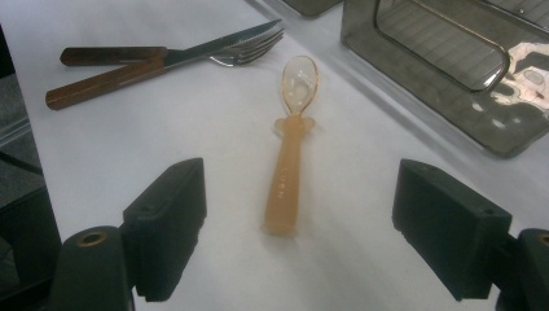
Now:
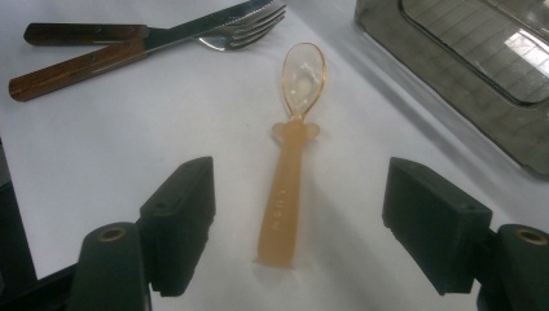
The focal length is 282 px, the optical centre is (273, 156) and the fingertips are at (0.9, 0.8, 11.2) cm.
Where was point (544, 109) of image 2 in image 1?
[493, 97]
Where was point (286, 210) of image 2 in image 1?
[289, 184]
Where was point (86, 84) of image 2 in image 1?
[114, 95]
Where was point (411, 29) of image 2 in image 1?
[387, 45]
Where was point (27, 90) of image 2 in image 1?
[62, 99]
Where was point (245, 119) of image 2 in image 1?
[251, 119]
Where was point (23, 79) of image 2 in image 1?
[59, 91]
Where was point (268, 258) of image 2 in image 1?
[274, 224]
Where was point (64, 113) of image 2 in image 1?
[92, 118]
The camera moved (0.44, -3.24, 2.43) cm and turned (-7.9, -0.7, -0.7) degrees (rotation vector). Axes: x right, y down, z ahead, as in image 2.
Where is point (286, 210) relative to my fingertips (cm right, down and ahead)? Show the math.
Same point in image 1: (289, 184)
Lens distortion: small
Without the rotation = (289, 184) rotated by (7.9, 0.7, 0.7) degrees = (292, 145)
Shift in y = 145 - 210 = -65 px
Pixels from centre = 145 - 156 = -11 px
Depth = (focal length · move down - pixels from centre · move ahead) / shift = (282 · (-3.24) - (-11) · 2.43) / (-65) = (-913.68 - (-26.73)) / (-65) = -886.95 / (-65) = 13.6 cm
Right of the camera = (x - centre x) · depth / focal length = (286 - 273) · 13.6 / 282 = 0.6 cm
Down from the camera = (y - centre y) · depth / focal length = (210 - 156) · 13.6 / 282 = 2.6 cm
Offset = (right, down, depth) - fingertips = (0.6, 2.6, 13.6) - (0.9, 0.8, 11.2) = (-0.3, 1.8, 2.4) cm
Would closing now pinch that exact spot? no
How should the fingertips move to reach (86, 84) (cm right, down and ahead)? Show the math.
Same point in image 1: (114, 95)
Lens distortion: small
Without the rotation = (114, 95) rotated by (7.9, 0.7, 0.7) degrees = (113, 51)
Shift in y = 51 - 84 = -33 px
Pixels from centre = 51 - 156 = -105 px
Depth = (focal length · move down - pixels from centre · move ahead) / shift = (282 · (-3.24) - (-105) · 2.43) / (-33) = (-913.68 - (-255.15)) / (-33) = -658.53 / (-33) = 20.0 cm
Right of the camera = (x - centre x) · depth / focal length = (86 - 273) · 20.0 / 282 = -13.3 cm
Down from the camera = (y - centre y) · depth / focal length = (84 - 156) · 20.0 / 282 = -5.1 cm
Offset = (right, down, depth) - fingertips = (-13.3, -5.1, 20.0) - (0.9, 0.8, 11.2) = (-14.2, -5.9, 8.8) cm
Would closing now pinch that exact spot? no
